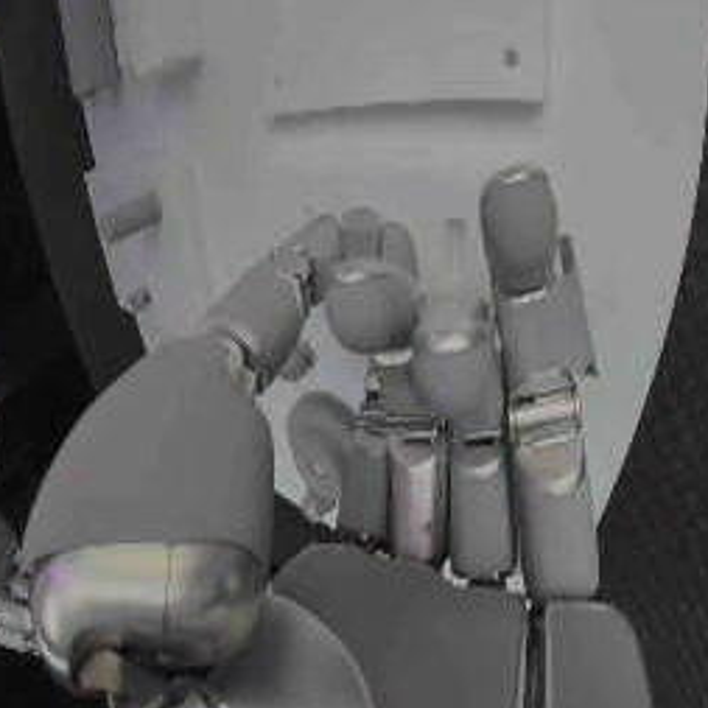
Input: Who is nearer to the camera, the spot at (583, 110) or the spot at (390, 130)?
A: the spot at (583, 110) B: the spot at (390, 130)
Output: A
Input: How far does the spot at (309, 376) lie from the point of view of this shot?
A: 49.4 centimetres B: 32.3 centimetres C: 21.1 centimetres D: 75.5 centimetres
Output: C
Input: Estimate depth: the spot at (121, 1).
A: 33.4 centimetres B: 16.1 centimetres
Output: B
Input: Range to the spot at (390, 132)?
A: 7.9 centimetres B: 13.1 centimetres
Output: B
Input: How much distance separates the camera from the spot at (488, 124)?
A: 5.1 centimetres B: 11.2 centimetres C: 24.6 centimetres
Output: B
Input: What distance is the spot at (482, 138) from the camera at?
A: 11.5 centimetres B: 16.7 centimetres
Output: A
